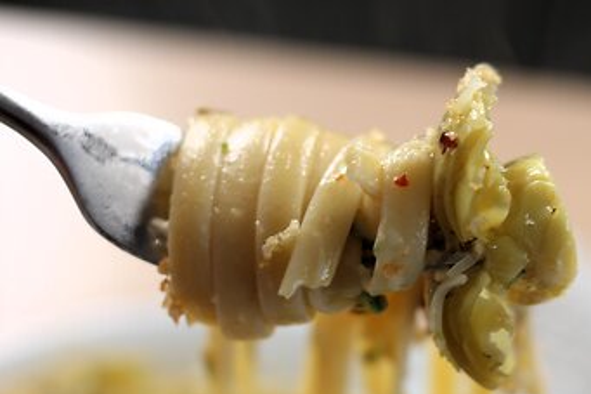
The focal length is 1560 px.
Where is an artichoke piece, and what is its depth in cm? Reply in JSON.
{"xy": [538, 233], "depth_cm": 24.2}
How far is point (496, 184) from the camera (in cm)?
23.3
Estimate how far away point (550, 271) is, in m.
0.25
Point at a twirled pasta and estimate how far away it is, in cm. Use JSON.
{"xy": [364, 228], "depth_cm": 24.3}
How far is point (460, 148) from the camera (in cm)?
23.1
